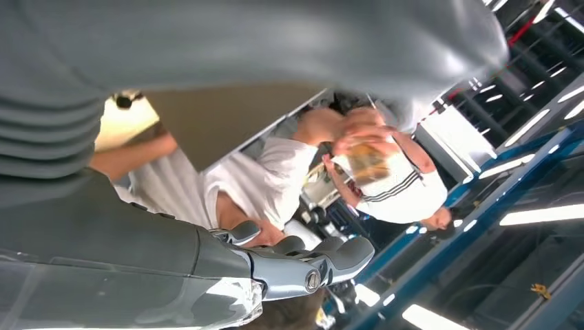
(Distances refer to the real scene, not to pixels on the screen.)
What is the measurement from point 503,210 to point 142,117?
14.230ft

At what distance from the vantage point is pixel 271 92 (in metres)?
0.396

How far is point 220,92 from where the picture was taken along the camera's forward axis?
406 millimetres

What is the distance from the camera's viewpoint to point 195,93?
0.411m

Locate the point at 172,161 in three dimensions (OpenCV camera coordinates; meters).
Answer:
(-0.274, -0.017, 0.682)

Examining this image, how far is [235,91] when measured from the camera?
1.321 feet

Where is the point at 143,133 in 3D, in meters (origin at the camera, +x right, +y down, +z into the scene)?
(-0.319, -0.077, 0.638)

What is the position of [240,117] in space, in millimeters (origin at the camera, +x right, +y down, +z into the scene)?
(-65, -66, 384)

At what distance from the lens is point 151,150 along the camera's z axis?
65.7 centimetres

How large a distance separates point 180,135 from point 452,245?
12.992 ft

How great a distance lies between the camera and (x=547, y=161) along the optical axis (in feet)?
12.287

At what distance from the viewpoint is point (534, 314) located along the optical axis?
1.852 meters

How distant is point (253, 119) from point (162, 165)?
384 mm

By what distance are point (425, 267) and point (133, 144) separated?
12.068 ft

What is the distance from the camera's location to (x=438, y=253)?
354.9cm

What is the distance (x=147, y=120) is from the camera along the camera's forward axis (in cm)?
60.4
